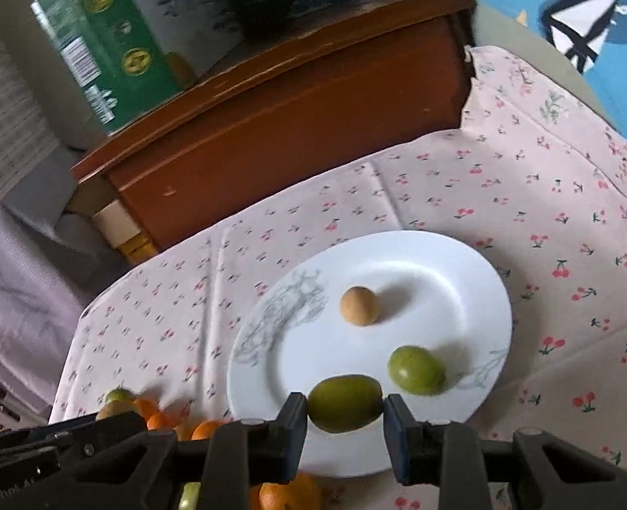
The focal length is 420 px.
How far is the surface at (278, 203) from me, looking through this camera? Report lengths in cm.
47.6 centimeters
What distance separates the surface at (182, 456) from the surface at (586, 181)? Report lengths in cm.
31.3 centimeters
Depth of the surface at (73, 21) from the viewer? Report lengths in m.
0.339 meters
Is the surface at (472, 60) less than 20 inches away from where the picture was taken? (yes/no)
Yes
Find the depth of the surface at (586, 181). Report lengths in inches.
10.4 inches
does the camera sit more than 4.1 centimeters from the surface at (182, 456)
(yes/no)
Yes
